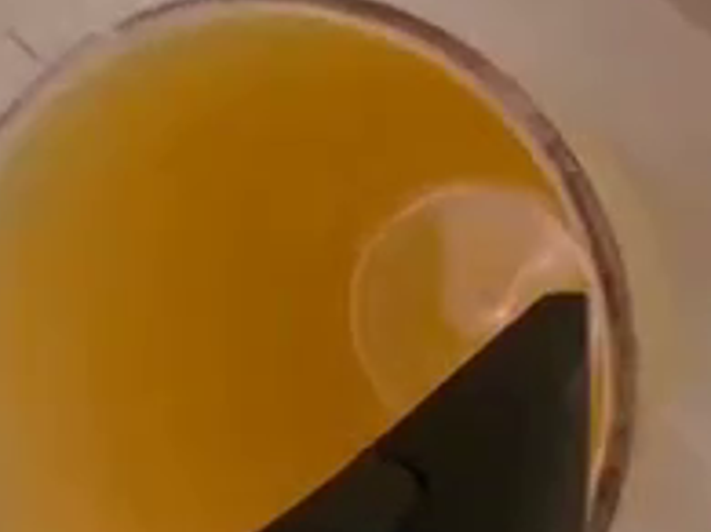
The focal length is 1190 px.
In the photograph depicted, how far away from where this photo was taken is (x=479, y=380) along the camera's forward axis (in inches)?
3.39

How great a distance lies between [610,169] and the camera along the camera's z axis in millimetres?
228

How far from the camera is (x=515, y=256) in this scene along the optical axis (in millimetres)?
227

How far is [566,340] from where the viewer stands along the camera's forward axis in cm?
9.4

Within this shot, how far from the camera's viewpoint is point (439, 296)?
23.2cm

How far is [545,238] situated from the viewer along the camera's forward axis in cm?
22.5

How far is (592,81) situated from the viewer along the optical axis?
0.750ft

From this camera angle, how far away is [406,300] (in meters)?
0.23

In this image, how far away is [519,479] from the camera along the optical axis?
7.2 cm
